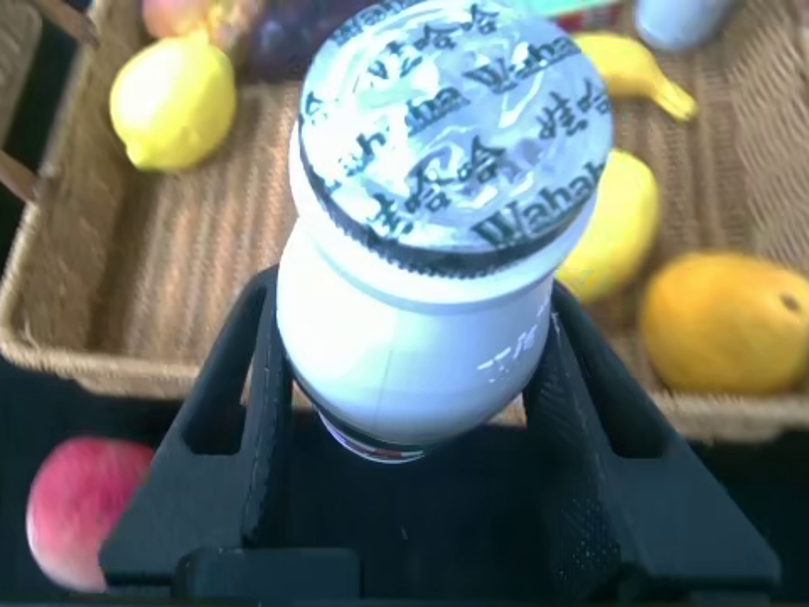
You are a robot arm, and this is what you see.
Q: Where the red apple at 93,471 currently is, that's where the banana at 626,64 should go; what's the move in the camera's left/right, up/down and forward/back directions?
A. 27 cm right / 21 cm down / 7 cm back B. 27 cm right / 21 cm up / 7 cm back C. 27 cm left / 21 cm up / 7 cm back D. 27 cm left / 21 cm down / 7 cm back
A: D
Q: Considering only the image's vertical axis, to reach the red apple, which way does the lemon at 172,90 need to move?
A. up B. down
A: B
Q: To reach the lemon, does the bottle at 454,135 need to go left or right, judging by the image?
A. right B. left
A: B
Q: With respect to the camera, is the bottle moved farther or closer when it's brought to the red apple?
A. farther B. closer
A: A
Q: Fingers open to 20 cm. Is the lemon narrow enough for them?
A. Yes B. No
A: A
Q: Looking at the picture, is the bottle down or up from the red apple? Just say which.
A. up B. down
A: A
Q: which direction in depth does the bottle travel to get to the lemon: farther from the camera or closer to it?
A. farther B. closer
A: A
